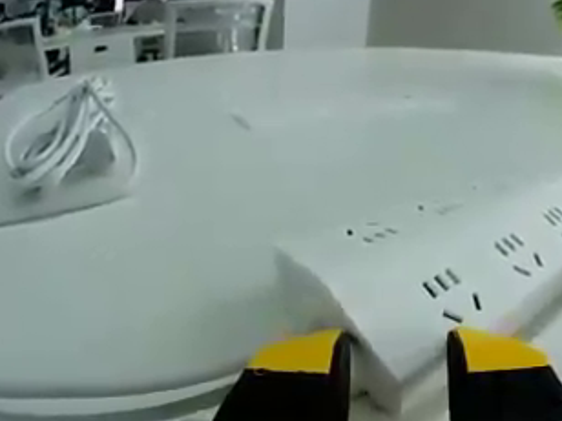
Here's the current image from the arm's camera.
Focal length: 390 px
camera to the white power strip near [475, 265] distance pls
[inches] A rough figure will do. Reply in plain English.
In this image, the depth of the white power strip near [475, 265] is roughly 5 in.
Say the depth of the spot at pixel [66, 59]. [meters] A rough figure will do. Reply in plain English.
The spot at pixel [66, 59] sits 1.88 m from the camera.
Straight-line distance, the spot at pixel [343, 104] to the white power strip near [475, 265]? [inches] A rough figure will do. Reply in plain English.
The white power strip near [475, 265] lies at a distance from the spot at pixel [343, 104] of about 14 in.
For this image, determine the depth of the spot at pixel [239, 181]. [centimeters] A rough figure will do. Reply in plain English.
The depth of the spot at pixel [239, 181] is 29 cm.
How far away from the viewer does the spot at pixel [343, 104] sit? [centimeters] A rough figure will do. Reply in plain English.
In this image, the depth of the spot at pixel [343, 104] is roughly 47 cm.
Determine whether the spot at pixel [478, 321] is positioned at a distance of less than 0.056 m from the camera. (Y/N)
N
